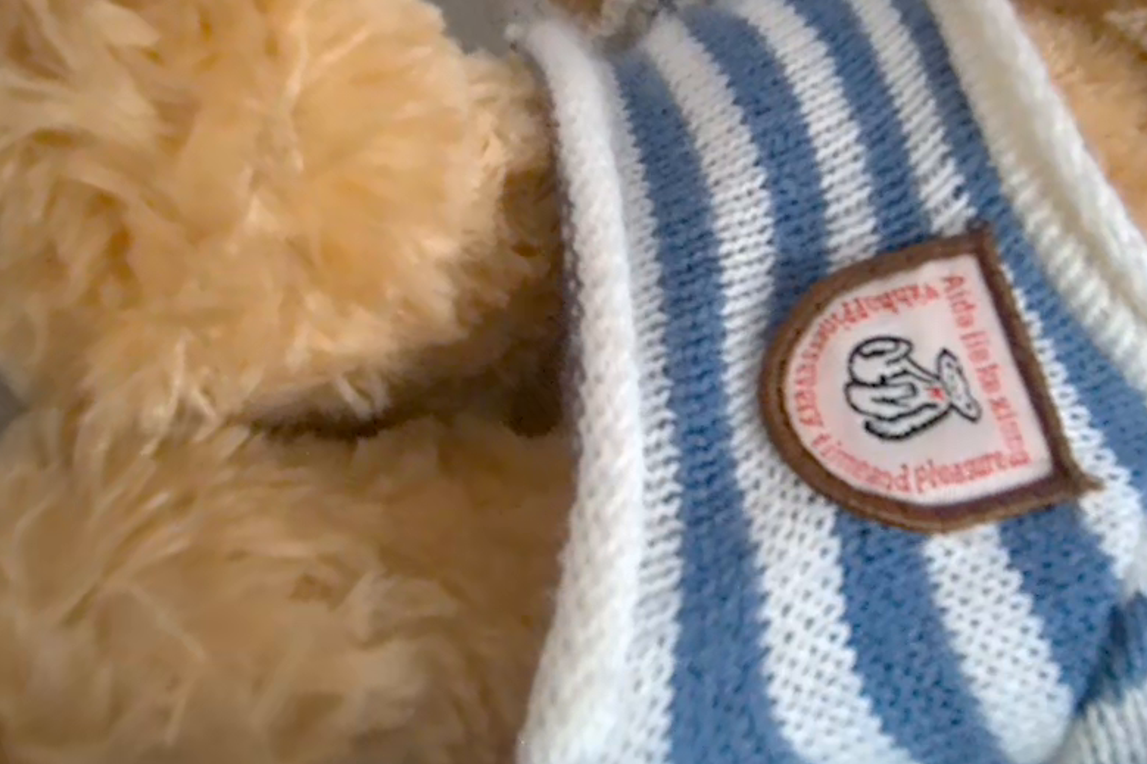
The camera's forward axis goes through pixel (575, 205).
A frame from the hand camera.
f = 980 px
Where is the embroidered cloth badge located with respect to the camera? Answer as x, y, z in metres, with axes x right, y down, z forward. (0.036, 0.013, 0.092)
